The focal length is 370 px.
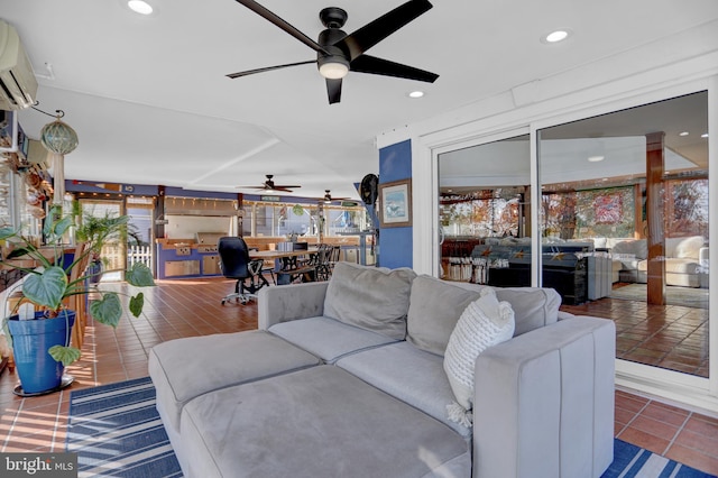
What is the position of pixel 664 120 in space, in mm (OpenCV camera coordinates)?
(2152, -833, 2572)

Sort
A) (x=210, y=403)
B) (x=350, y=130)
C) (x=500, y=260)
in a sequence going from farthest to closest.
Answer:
(x=350, y=130) > (x=500, y=260) > (x=210, y=403)

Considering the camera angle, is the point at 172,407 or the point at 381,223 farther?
the point at 381,223

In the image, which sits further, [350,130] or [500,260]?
[350,130]

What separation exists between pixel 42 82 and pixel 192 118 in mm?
1440

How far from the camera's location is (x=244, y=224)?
1080 centimetres

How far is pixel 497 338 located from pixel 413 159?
123 inches

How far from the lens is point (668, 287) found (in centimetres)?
270

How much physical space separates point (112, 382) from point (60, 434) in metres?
0.72

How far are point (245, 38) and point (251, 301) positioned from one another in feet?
14.1

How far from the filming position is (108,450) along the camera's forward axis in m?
1.80

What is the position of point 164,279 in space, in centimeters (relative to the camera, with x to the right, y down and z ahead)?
(-470, 99, 882)

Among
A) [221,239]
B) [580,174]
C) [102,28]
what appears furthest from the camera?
[221,239]

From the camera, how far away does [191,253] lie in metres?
9.31

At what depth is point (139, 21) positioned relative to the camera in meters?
2.10

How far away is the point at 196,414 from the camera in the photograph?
1348mm

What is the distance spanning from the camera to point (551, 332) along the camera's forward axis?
4.79 ft

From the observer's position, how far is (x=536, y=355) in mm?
1216

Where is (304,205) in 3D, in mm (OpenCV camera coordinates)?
(-1785, -1086, 11984)

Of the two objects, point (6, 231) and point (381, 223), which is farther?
point (381, 223)

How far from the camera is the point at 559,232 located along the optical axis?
312 cm

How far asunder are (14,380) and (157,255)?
686 cm

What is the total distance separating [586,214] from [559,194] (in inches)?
10.4
